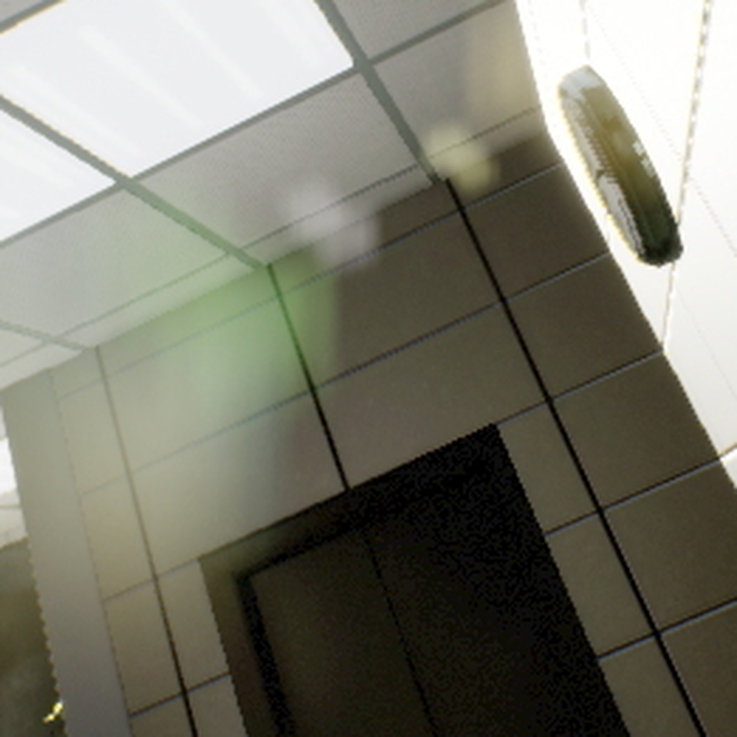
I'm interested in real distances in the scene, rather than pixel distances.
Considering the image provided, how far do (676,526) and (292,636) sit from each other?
178 centimetres

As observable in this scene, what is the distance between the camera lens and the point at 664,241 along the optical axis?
7.33ft

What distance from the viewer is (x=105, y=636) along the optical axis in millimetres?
4524

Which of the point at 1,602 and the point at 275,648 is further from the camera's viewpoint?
the point at 1,602

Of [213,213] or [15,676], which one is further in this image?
[15,676]

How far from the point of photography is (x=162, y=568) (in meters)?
4.52

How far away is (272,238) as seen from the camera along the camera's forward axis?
4316 millimetres

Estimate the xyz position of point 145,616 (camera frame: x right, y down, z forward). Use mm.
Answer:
(-1012, 1077, 4515)

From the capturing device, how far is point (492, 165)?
4.33 meters

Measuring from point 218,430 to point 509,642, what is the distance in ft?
5.34

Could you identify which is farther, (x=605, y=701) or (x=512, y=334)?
(x=512, y=334)

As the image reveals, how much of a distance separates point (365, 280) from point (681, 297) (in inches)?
77.4

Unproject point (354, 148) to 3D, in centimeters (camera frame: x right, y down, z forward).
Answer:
(-6, -95, 374)

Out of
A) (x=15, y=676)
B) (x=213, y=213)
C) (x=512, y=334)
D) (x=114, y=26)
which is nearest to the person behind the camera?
(x=114, y=26)

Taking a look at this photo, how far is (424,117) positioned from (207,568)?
7.49 feet

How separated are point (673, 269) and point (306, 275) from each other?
226cm

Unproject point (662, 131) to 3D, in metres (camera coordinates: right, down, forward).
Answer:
(0.63, -0.51, 1.85)

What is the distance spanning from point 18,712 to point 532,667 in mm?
5204

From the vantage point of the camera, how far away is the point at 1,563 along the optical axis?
8064mm

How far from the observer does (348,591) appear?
438 centimetres

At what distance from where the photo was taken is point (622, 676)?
12.8 ft

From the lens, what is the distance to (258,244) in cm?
432

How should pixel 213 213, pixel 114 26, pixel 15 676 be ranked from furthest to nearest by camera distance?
pixel 15 676 > pixel 213 213 > pixel 114 26
